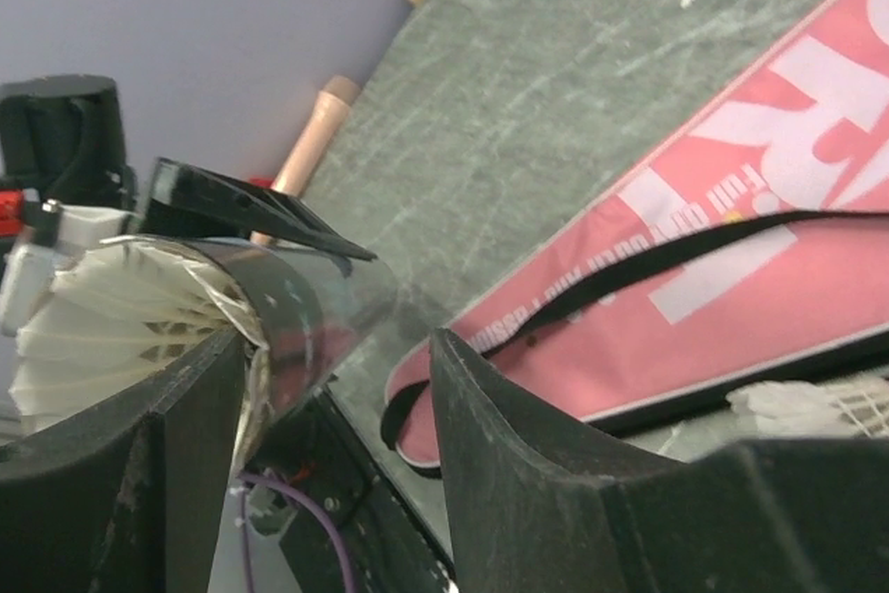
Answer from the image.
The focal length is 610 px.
To put the shuttlecock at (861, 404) at the image centre by sliding the object itself, should it move left or right?

left

Would it be wrong to say the gripper is to the right of the shuttlecock in the wrist camera image?

yes

